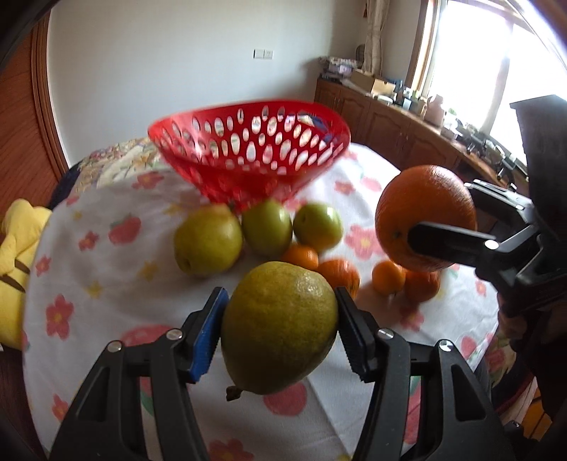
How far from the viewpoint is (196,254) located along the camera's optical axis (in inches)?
6.44

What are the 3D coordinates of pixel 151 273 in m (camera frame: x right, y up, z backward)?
(-0.133, -0.039, -0.191)

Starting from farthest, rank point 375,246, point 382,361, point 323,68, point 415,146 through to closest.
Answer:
point 323,68 → point 415,146 → point 375,246 → point 382,361

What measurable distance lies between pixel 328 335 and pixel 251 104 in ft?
1.185

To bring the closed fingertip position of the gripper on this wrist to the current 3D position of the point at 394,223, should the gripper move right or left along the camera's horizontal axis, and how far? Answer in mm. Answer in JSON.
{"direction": "right", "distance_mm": 68}

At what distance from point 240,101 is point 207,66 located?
483 mm

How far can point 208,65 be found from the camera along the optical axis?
1.324 metres

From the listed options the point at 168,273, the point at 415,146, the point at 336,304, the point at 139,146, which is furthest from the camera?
the point at 415,146

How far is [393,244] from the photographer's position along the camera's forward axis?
0.123 m

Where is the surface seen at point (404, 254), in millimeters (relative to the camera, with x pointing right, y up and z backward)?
(76, -12, -120)

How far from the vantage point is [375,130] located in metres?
1.387

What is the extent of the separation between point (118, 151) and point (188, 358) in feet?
3.966

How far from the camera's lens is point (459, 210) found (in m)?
0.098

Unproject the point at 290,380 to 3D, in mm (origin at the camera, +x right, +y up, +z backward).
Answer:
(4, -65, -82)

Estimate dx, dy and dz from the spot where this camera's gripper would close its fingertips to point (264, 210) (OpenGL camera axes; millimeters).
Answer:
(-16, 58, -69)

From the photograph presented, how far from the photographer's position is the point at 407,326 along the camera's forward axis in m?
0.184

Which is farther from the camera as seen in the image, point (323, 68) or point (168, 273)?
point (323, 68)

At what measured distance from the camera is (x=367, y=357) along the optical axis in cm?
6.8

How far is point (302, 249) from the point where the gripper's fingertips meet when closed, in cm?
7.5

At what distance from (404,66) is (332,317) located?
210.2 centimetres

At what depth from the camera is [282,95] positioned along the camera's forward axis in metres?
1.798

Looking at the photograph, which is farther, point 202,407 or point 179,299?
point 179,299

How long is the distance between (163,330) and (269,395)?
10.5 centimetres

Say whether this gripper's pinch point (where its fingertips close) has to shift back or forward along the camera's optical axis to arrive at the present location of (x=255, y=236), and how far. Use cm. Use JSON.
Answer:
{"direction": "forward", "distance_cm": 6.9}

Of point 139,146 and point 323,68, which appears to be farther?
point 323,68

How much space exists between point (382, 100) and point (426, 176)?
1620 millimetres

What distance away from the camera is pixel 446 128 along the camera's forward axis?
922 mm
